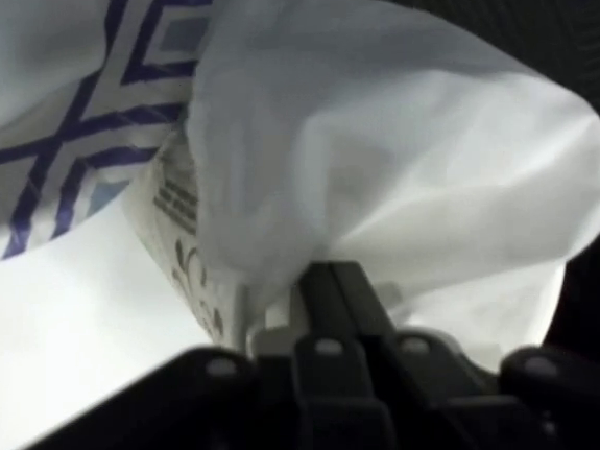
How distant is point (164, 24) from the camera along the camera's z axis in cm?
20.6

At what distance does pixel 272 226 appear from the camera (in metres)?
0.169

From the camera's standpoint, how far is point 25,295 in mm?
237

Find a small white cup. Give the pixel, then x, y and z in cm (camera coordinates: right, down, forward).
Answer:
(12, 40), at (-6.9, -4.4, 17.5)

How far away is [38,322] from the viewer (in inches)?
9.52

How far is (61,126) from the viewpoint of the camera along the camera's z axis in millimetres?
214

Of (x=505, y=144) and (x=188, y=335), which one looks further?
(x=188, y=335)

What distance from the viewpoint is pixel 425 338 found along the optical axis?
0.134 m

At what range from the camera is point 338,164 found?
167 mm

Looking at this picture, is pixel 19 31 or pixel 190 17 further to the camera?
pixel 190 17

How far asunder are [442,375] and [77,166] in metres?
0.122

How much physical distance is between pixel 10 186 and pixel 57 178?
0.043 feet

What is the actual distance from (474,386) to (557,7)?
141.9 centimetres

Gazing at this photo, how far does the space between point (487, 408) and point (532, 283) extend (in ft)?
0.253

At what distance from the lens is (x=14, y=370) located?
24.2cm

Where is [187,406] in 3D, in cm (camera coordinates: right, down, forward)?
(-1.6, 2.6, 10.9)

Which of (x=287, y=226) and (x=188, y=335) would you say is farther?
(x=188, y=335)

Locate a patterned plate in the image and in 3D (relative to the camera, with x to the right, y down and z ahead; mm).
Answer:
(54,215), at (-66, -3, 198)

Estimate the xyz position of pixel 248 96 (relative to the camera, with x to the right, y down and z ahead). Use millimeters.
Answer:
(-12, -29, 175)
